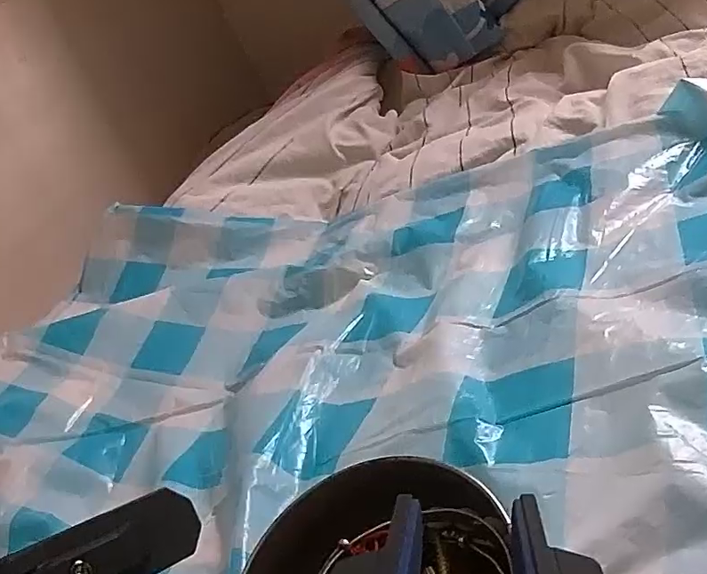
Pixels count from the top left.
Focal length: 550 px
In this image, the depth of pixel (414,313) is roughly 350 millimetres.
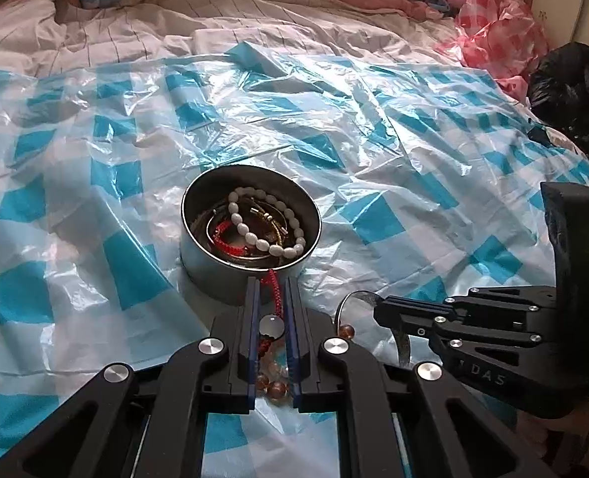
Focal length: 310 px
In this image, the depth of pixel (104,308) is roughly 178 millimetres.
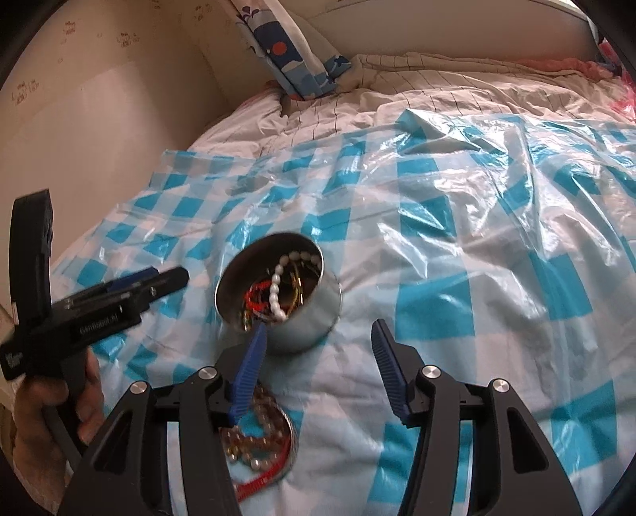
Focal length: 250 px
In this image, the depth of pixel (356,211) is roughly 271 millimetres.
